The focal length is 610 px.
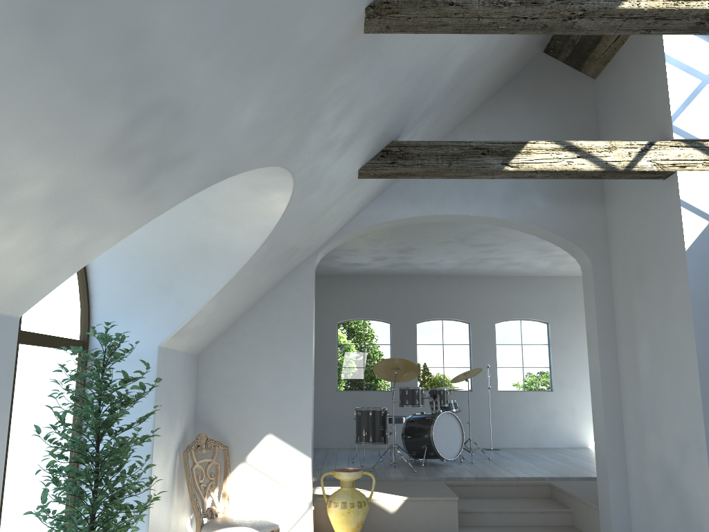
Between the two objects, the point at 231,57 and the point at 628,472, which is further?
the point at 628,472

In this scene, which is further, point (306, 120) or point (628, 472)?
point (628, 472)

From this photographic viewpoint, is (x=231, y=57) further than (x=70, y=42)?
Yes

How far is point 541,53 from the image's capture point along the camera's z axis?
20.0 feet

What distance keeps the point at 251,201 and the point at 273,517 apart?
2.88m

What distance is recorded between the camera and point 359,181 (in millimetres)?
4810

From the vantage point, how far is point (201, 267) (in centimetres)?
430

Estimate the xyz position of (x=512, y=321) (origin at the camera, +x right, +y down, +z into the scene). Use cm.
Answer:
(280, 97, 1086)

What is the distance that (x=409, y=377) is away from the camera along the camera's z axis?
8262mm

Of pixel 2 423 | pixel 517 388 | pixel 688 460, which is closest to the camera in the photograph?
pixel 2 423

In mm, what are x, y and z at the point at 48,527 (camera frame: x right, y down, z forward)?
(-1737, 1486, 3490)

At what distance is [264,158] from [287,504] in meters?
3.40

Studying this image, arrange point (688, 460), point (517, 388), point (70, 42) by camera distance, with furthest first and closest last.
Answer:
1. point (517, 388)
2. point (688, 460)
3. point (70, 42)

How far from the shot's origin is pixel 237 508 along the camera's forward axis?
207 inches

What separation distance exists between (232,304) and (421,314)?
20.4 feet

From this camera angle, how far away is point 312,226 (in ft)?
15.9

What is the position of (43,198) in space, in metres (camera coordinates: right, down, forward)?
(-1.01, -0.22, 1.99)

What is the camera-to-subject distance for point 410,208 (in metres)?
5.78

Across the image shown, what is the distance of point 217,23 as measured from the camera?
6.35 ft

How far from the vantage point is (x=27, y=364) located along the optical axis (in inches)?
141

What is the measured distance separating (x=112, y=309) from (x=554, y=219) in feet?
12.9

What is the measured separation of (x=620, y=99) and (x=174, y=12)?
4771 mm

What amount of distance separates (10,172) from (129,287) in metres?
2.67
